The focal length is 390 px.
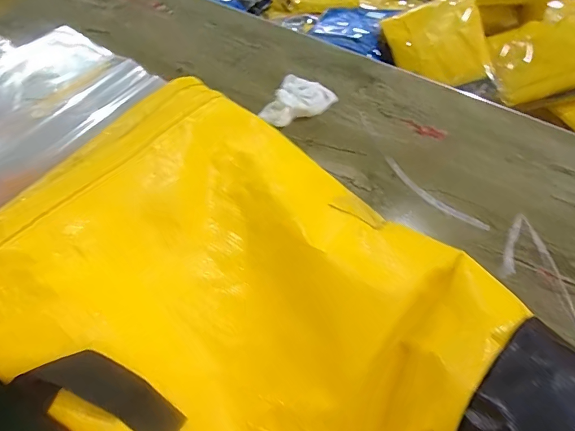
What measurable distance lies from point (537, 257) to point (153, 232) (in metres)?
0.45

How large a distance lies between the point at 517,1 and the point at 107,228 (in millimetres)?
1047

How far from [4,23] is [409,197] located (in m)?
0.77

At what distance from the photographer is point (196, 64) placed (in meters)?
0.64

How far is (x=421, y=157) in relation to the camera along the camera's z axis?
55.6cm

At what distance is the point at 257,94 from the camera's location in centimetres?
65.0

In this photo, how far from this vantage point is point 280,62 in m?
0.67

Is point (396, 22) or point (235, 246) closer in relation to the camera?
point (235, 246)

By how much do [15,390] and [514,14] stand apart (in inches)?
55.90

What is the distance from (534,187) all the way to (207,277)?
18.35 inches

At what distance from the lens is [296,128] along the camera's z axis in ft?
1.89

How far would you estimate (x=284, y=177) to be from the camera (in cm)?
43.5

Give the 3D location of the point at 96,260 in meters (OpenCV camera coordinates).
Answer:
(-0.153, 0.036, 0.312)

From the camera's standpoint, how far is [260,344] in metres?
0.36

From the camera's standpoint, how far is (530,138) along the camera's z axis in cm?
59.1

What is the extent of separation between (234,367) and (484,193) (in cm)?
40.3

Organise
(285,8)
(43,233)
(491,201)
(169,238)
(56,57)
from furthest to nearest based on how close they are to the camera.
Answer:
(285,8) > (56,57) > (491,201) > (169,238) > (43,233)

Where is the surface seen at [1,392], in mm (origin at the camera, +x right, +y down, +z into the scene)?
(-603, 375, 822)

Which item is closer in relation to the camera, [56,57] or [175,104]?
[175,104]

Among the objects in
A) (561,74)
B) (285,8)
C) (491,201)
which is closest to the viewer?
(491,201)

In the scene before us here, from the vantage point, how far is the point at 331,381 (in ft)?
1.14

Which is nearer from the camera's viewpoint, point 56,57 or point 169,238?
point 169,238

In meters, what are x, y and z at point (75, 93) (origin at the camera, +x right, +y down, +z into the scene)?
(-0.316, -0.181, 0.581)
